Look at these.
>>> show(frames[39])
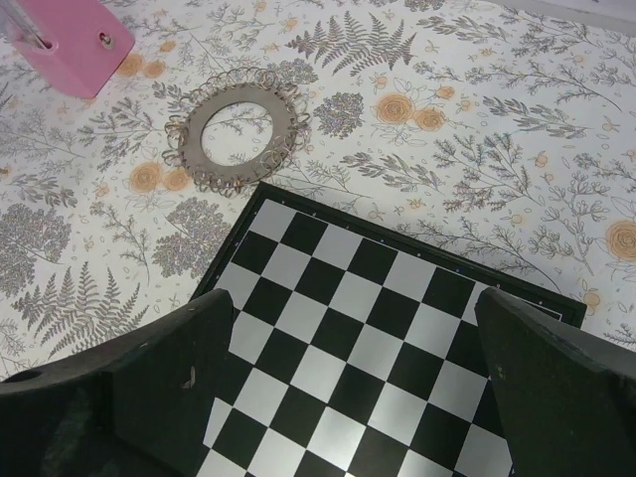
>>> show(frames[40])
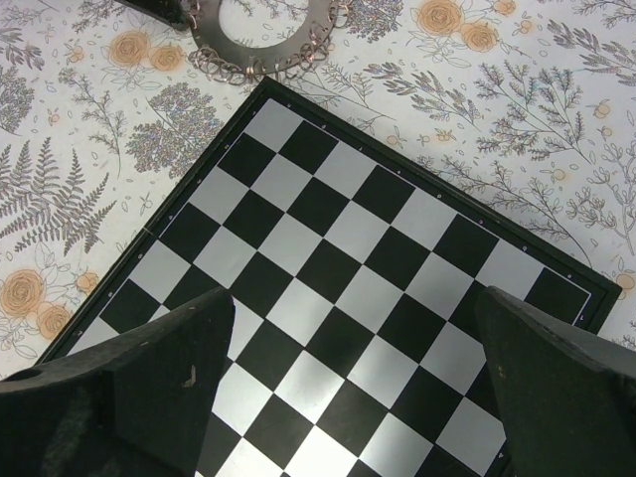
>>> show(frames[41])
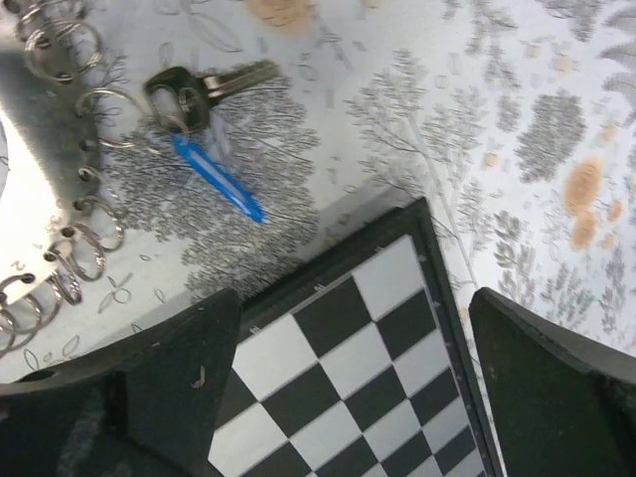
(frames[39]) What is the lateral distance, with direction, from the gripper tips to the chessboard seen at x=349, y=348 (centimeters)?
Roughly 0.6 centimeters left.
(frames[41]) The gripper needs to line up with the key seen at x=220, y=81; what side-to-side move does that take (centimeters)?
Estimate: 5.4 centimeters left.
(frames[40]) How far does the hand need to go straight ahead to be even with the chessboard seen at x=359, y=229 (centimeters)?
Approximately 13.0 centimeters.
